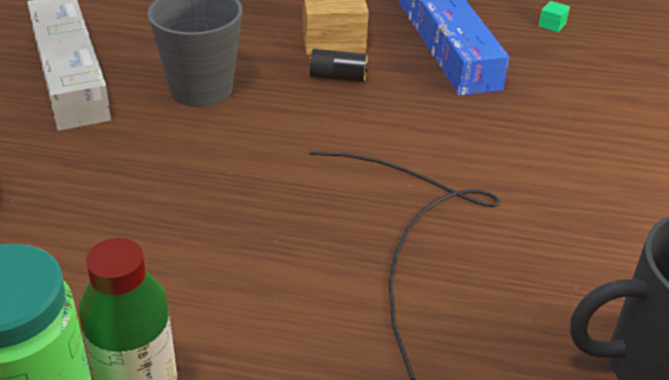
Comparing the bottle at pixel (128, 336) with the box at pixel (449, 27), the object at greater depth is the box.
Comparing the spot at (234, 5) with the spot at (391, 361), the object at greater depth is the spot at (234, 5).
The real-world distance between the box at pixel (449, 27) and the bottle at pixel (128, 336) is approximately nineteen inches.
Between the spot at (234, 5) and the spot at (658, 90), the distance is fifteen inches.
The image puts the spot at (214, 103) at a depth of thirty inches.
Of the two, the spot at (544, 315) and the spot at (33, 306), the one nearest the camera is the spot at (33, 306).
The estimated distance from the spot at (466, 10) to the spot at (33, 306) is twenty-two inches.
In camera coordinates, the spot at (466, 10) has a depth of thirty-three inches.
